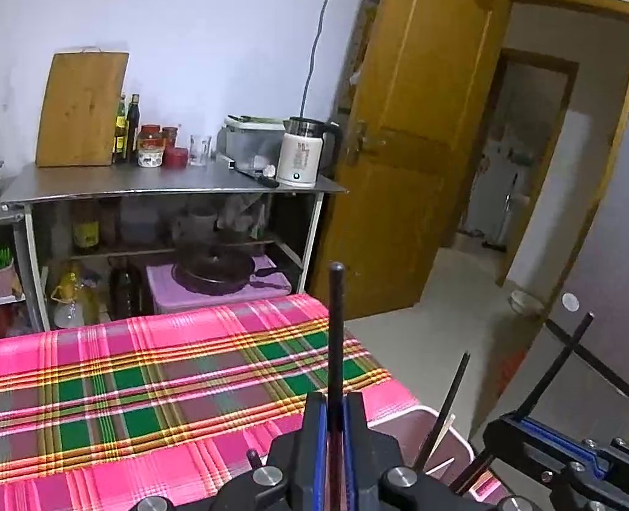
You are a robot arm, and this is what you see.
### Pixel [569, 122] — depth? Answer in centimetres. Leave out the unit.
223.9

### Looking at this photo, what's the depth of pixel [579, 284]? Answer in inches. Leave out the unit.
34.9

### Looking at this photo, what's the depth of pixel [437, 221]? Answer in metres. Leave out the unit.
1.972

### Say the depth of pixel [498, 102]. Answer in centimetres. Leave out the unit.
304.8

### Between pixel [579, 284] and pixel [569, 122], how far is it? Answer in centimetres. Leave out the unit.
212.0

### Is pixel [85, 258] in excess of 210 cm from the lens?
no

